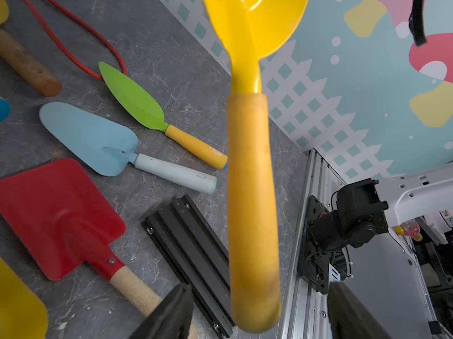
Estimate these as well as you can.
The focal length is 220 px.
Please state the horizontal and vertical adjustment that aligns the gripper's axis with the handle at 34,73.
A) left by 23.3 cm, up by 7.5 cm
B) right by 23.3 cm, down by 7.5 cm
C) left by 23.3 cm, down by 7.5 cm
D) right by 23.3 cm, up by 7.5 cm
A
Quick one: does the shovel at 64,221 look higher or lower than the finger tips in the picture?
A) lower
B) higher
B
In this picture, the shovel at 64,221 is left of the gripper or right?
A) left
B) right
A
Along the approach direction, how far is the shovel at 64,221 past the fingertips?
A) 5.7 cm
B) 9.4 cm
B
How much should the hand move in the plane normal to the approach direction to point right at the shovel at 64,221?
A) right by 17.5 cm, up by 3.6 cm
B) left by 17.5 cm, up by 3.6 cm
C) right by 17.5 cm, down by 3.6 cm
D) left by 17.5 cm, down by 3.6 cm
D
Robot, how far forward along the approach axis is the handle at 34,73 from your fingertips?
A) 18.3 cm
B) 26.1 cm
A
